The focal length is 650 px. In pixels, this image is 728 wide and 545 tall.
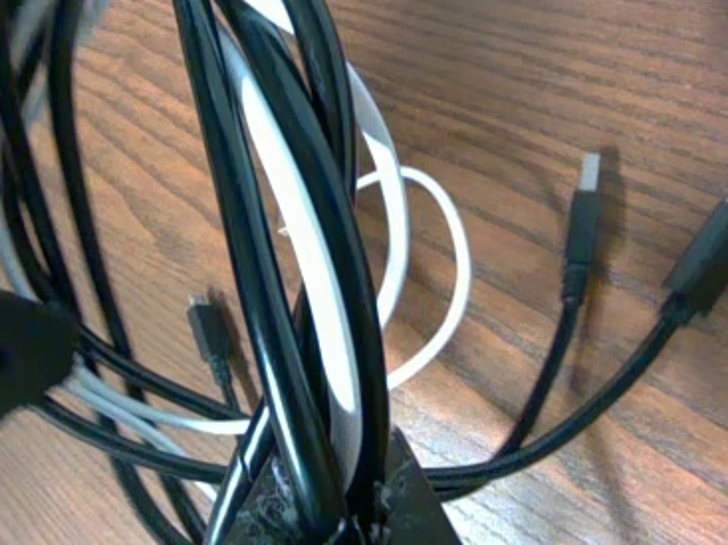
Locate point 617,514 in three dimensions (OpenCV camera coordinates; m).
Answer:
(0.066, 0.063, 0.172)

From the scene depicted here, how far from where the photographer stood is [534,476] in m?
0.182

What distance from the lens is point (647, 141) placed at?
189mm

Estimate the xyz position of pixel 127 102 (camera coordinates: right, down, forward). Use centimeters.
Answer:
(-10.7, -7.7, 28.4)

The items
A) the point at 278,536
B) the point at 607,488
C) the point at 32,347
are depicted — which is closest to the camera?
the point at 278,536

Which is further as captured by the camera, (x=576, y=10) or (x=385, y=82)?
(x=385, y=82)

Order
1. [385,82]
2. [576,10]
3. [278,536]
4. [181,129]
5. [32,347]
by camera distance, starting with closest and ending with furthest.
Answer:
[278,536] < [32,347] < [576,10] < [385,82] < [181,129]

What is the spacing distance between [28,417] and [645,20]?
0.278m

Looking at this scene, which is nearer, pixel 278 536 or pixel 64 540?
pixel 278 536

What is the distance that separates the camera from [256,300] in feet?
0.259

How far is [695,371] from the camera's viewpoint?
17.2cm

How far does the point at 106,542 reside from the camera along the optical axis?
0.783ft

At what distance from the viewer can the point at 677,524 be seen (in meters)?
0.166

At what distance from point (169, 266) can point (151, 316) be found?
0.069 feet

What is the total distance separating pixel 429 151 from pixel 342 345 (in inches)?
5.68

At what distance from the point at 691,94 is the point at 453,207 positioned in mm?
74

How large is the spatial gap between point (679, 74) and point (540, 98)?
3.9cm

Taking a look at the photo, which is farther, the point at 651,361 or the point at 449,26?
the point at 449,26

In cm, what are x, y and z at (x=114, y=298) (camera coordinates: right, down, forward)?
(-10.4, 1.1, 26.1)

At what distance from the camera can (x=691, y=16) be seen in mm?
191

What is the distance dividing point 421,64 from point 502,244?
0.072m

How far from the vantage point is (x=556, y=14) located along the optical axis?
20.8 centimetres

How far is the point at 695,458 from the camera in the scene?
168 mm
